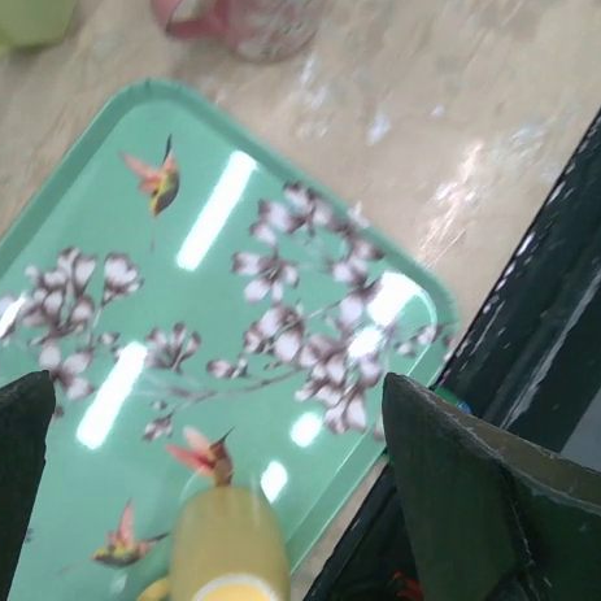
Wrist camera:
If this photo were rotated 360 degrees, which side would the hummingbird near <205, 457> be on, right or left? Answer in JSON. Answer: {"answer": "left"}
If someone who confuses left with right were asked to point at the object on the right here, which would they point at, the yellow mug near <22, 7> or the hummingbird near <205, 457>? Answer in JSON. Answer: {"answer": "the yellow mug"}
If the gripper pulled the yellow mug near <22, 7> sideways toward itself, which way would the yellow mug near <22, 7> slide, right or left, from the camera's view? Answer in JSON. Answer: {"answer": "right"}
